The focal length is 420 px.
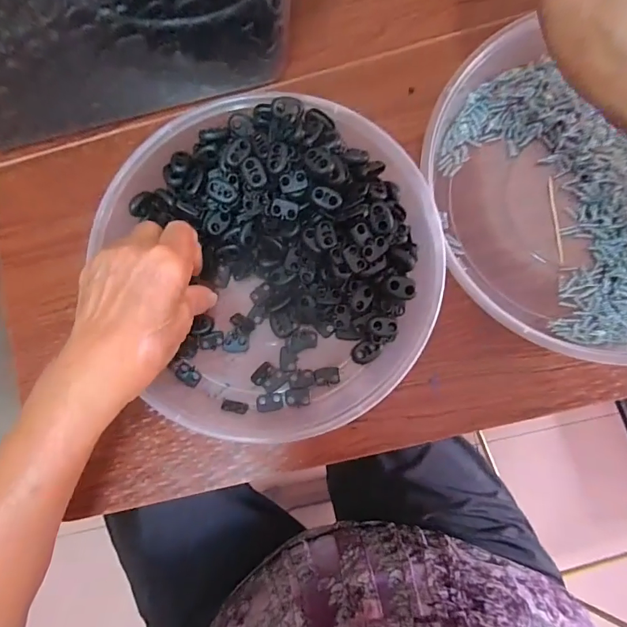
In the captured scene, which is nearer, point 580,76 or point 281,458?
point 580,76

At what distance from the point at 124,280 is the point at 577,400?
0.999 feet

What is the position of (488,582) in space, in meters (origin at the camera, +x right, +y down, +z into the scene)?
(0.124, 0.193, 0.300)

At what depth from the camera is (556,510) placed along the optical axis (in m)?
0.799

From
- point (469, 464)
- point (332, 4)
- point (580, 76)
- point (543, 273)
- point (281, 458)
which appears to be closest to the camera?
point (580, 76)

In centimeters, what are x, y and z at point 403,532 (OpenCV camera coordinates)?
(7.3, 18.1, 34.3)

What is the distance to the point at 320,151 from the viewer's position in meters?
0.281

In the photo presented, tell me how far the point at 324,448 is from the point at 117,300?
164mm

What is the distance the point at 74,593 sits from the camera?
0.499 meters

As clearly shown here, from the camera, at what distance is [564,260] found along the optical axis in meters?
0.312

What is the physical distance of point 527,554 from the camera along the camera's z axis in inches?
14.25

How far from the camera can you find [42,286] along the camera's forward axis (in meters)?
0.322

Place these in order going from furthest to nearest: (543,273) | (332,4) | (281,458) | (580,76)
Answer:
(332,4) → (543,273) → (281,458) → (580,76)

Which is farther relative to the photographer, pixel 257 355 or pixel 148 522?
pixel 148 522

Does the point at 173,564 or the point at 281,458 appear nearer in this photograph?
the point at 281,458

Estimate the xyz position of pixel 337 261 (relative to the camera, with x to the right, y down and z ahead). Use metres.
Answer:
(0.014, -0.033, 0.283)

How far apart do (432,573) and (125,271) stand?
29.2 cm

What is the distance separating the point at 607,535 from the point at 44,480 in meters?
0.847

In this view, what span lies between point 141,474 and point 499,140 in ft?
1.160

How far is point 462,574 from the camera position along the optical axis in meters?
0.302

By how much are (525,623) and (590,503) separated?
0.583 m

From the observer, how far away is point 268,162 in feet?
0.918

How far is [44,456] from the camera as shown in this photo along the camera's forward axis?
0.196 meters
